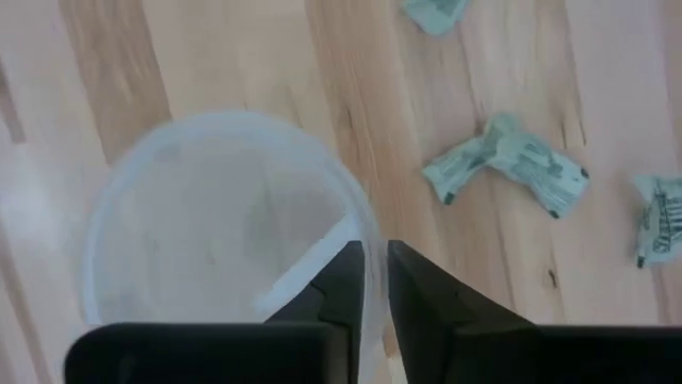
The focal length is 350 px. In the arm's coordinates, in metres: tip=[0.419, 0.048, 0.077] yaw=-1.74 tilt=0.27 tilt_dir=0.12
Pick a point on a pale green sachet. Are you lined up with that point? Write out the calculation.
Pale green sachet: pixel (659, 236)
Spot straight below the gripper: (374, 212)
Error right in the image ≈ 0.144 m
Error up in the image ≈ -0.008 m
Image right, in the arm's axes = (cos(yaw), sin(yaw)) = (cos(-1.74), sin(-1.74)) = (-0.168, -0.986)
Image up, in the arm's axes = (-sin(yaw), cos(yaw)) = (0.986, -0.168)
Move = error right × image right + error up × image up = 0.144 × (-0.168, -0.986) + (-0.008) × (0.986, -0.168) = (-0.032, -0.141) m
Target = tip + move = (0.419, 0.048) + (-0.032, -0.141) = (0.387, -0.093) m
Length of the move = √((-0.032)² + (-0.141)²) = 0.145 m
Lined up (within 0.02 m)? 0.145 ≥ 0.02, so no
